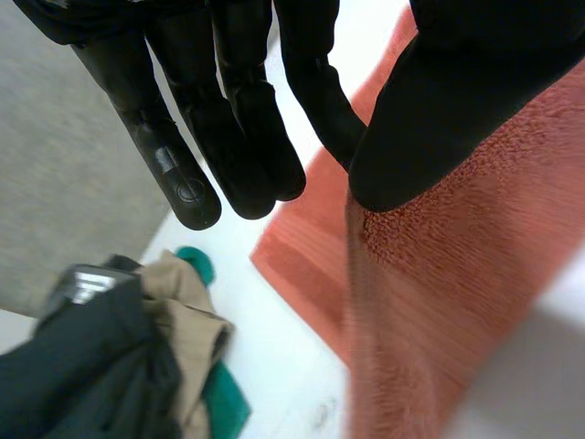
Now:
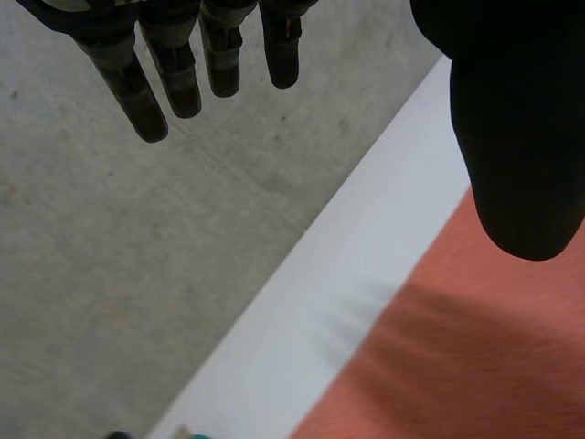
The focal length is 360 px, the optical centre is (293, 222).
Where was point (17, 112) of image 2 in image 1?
out of view
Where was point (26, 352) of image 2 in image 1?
[3, 219]
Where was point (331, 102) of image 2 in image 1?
out of view
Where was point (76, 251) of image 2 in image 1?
[24, 124]
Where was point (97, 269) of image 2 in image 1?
[50, 140]
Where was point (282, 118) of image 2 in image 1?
out of view
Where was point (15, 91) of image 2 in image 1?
out of view
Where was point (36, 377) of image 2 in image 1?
[18, 239]
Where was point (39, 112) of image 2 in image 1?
out of view
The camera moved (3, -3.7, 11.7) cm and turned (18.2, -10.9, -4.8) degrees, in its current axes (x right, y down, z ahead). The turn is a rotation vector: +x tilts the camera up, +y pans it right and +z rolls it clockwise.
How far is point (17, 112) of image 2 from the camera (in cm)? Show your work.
Match in image 1: out of view, so can't triangulate
Estimated depth ≈ 53.1 cm
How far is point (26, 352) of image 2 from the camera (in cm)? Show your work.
Match in image 1: (3, 219)
Lens distortion: small
With the camera's turn undone = (3, 219) rotated by (-18.2, 10.9, 4.8) degrees = (91, 310)
Parallax in x = 91 − 26 = 65 px
Pixels from centre = 91 − 293 = -202 px
Depth = (focal length × move right − pixels from centre × move ahead) ÷ parallax = (360 × 3 − (-202) × 11.7) ÷ 65 = (1080 − (-2363.4)) ÷ 65 = 3443.4 ÷ 65 = 53.0 cm
